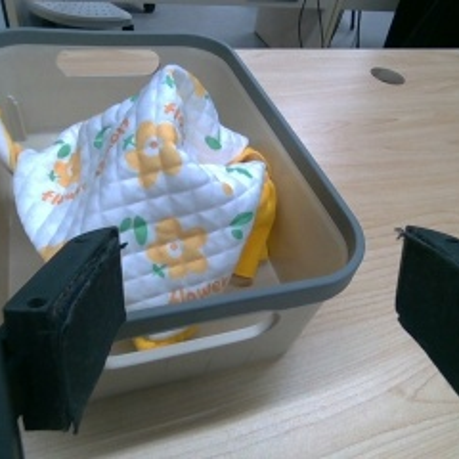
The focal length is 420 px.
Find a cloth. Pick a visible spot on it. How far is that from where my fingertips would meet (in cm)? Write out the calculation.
Where the fingertips would meet: at (253, 257), depth ≈ 11.4 cm
Cloth: at (146, 201), depth ≈ 19.0 cm
Ahead = object depth - fingertip depth = 19.0 - 11.4 = 7.6 cm
Right of the fingertips ≈ -4.3 cm
Down from the fingertips ≈ -2.0 cm
Distance = sqrt(ahead^2 + right^2 + down^2) = sqrt(7.6^2 + (-4.3)^2 + (-2.0)^2) = 9.0 cm
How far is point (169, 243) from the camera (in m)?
0.20
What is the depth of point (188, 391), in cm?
23.3
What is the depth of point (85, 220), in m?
0.19
